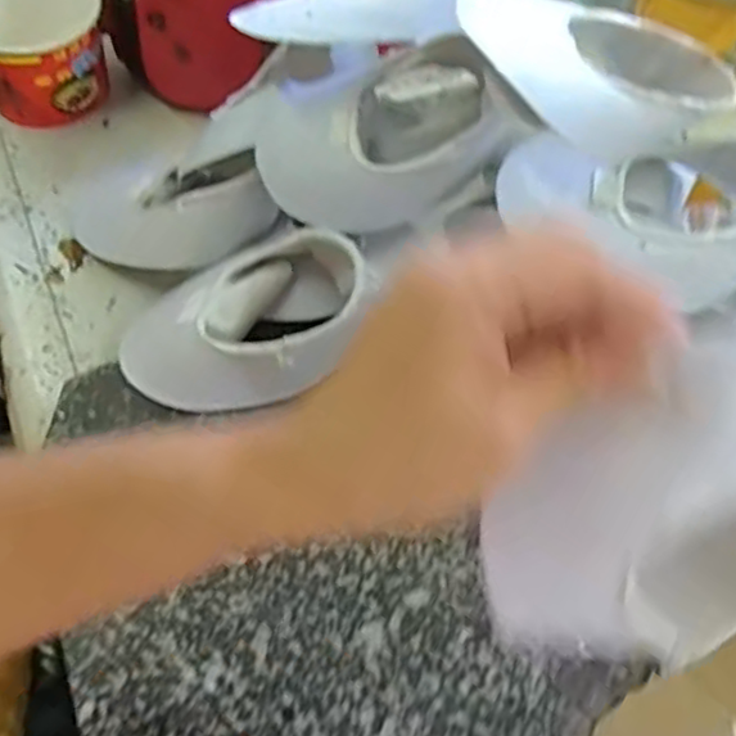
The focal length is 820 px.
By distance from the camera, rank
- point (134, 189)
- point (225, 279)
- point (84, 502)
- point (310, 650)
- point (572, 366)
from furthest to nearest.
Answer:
1. point (134, 189)
2. point (225, 279)
3. point (310, 650)
4. point (84, 502)
5. point (572, 366)

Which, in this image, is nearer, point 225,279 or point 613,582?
point 613,582

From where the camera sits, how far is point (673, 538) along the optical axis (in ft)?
0.826

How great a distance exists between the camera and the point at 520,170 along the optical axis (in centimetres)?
46.5

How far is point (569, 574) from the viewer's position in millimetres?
260

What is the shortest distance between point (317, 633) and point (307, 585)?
0.024m

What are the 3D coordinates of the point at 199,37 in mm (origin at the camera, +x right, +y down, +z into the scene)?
(-135, -263, 612)

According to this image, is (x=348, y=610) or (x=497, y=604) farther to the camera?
(x=348, y=610)

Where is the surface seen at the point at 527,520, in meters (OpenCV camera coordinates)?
(0.045, 0.042, 0.246)

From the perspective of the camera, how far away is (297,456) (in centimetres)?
22.0

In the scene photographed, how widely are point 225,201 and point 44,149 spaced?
0.712 feet

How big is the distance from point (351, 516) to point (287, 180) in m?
0.321

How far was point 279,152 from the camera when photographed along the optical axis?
50.4 cm

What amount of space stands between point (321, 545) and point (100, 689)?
12.6 centimetres

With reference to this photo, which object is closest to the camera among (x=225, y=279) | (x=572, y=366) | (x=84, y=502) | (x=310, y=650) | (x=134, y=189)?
(x=572, y=366)

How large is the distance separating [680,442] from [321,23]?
35.0cm

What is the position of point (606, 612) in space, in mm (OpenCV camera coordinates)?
(71, 71, 267)

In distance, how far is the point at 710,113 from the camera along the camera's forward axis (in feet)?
1.450

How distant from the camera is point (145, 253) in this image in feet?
1.826

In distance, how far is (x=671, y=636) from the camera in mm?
288

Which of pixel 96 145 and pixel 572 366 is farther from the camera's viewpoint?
pixel 96 145

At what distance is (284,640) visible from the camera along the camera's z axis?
43.2 centimetres

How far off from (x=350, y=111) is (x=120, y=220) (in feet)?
0.657
